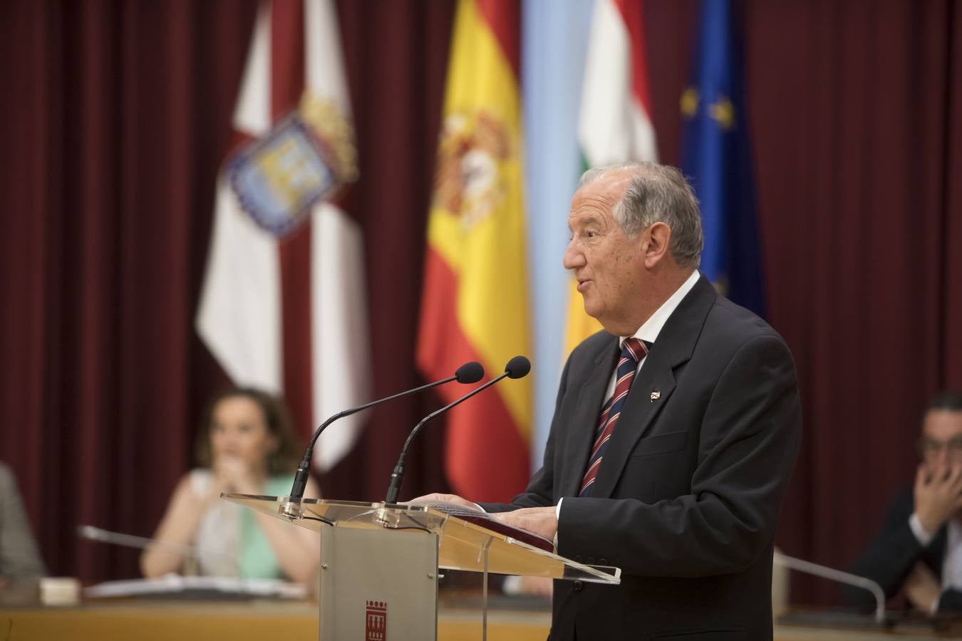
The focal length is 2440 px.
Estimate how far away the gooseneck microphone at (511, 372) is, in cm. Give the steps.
Edge pixels: (384, 500), (528, 359)
Real size across the view: about 37.9 cm
Size in pixels = sqrt((528 - 384)^2 + (500 - 359)^2) = 202 px
Distance from the camera = focal length * real size / size in pixels = 2440 * 37.9 / 202 = 457.8 cm
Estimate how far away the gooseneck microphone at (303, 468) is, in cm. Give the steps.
Edge pixels: (288, 496), (481, 366)
Real size across the view: about 43.9 cm
Size in pixels = sqrt((481 - 288)^2 + (496 - 366)^2) = 233 px
Distance from the camera = focal length * real size / size in pixels = 2440 * 43.9 / 233 = 459.7 cm
